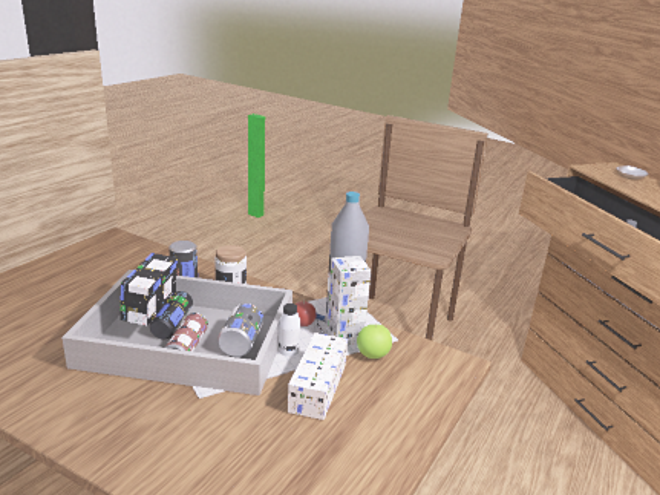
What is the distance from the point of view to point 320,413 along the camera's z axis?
3.846 feet

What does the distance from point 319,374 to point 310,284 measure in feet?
5.823

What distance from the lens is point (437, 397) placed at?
1259mm

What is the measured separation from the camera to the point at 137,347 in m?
1.233

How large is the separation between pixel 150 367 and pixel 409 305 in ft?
5.731

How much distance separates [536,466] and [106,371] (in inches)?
54.90

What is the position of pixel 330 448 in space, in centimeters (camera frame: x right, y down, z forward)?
(0.0, 36.5, 111.5)

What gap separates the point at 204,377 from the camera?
1236mm

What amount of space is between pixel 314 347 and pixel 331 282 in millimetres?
173

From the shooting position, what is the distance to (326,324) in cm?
144.9

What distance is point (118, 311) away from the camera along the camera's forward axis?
57.35 inches

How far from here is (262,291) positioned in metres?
1.470

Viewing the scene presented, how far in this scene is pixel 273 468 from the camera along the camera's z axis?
1.066 m

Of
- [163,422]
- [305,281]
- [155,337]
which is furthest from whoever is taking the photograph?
[305,281]

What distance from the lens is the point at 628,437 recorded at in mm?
1960

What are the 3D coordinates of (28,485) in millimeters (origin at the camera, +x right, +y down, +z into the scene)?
(-867, 685, 1805)

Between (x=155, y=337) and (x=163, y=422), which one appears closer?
(x=163, y=422)

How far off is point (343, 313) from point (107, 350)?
0.489 metres

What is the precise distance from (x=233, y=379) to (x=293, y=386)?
13.7 centimetres

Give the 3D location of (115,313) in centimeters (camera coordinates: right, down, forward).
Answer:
(-49.1, 15.3, 144.2)

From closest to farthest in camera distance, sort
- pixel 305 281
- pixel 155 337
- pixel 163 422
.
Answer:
pixel 163 422 < pixel 155 337 < pixel 305 281

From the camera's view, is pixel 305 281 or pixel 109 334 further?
pixel 305 281
